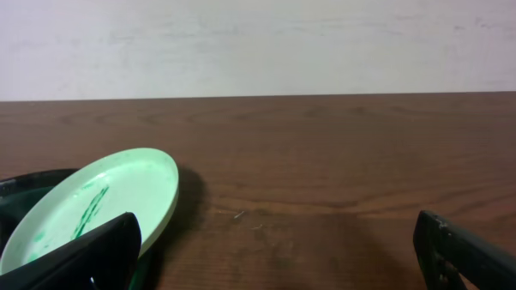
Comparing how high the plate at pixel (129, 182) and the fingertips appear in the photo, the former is higher.
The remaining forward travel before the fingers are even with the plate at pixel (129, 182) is 221 millimetres.
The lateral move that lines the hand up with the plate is 182 millimetres left.
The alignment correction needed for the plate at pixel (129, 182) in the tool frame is 182 millimetres left and 129 millimetres down.
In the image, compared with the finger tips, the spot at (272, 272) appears lower.
